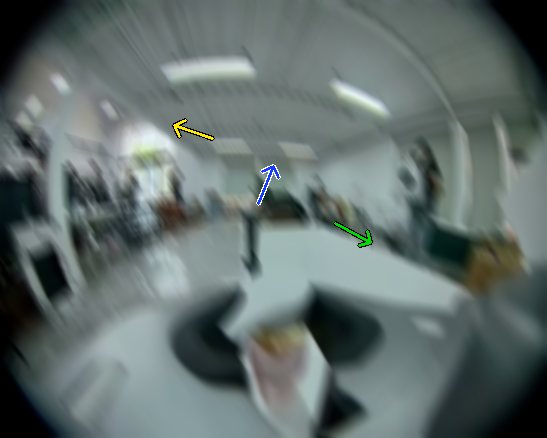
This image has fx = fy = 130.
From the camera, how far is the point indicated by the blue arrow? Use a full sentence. The distance from the camera to the point indicated by the blue arrow is 16.4 feet.
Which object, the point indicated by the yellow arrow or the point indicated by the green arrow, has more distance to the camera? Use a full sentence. Comparing the point indicated by the yellow arrow with the point indicated by the green arrow, the object at greater depth is the point indicated by the yellow arrow.
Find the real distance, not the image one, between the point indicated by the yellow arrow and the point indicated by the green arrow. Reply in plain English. Straight-line distance, the point indicated by the yellow arrow to the point indicated by the green arrow: 18.5 feet.
